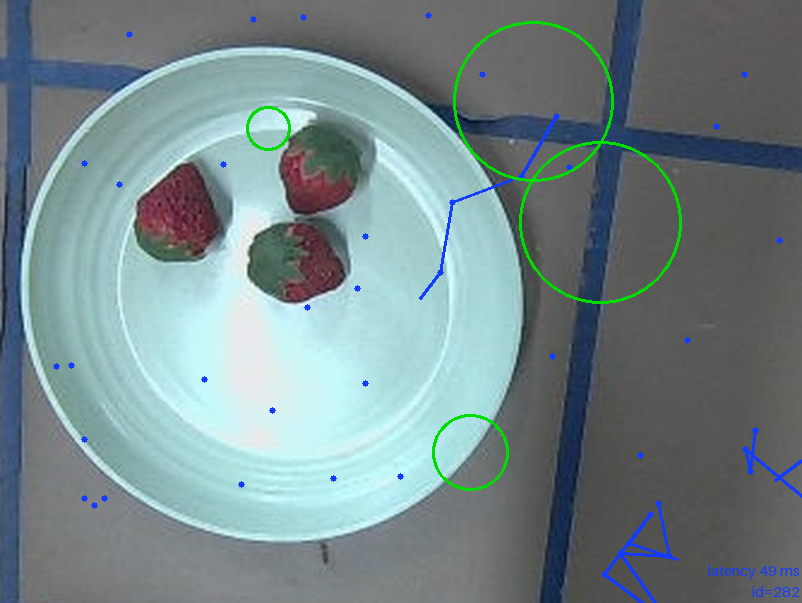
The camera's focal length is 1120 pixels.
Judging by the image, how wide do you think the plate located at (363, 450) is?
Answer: 19.8 cm
